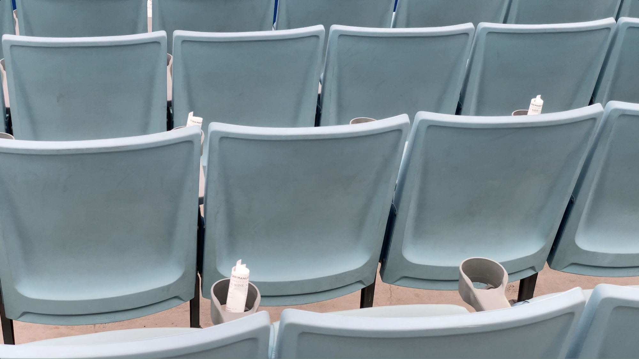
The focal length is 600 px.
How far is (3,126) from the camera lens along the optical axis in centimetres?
215

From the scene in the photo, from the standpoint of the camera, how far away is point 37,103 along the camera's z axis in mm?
2039

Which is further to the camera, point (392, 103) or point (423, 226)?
point (392, 103)

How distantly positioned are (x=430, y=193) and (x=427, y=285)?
0.31m

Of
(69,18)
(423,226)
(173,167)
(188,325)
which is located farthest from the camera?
(69,18)

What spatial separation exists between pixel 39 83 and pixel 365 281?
1264 mm

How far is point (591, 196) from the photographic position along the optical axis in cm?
180

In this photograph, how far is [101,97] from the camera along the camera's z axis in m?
2.08

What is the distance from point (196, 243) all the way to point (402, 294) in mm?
1091

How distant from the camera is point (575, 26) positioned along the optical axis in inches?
89.7

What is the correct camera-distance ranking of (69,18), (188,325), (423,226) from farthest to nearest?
(69,18)
(188,325)
(423,226)

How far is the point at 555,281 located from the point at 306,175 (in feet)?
4.83

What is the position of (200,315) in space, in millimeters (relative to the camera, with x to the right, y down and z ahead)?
(-437, 500, 2197)

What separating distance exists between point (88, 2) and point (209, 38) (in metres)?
0.87

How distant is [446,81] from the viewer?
2332mm

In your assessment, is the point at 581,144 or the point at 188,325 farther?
the point at 188,325

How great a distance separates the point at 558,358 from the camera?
104 centimetres

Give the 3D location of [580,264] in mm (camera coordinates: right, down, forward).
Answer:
(833, 271, 1903)

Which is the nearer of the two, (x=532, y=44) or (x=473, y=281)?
(x=473, y=281)

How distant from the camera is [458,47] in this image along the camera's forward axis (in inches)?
88.5

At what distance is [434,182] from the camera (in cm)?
162

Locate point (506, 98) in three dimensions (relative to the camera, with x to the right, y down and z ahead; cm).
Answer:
(77, -33, 244)

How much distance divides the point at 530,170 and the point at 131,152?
1.04m
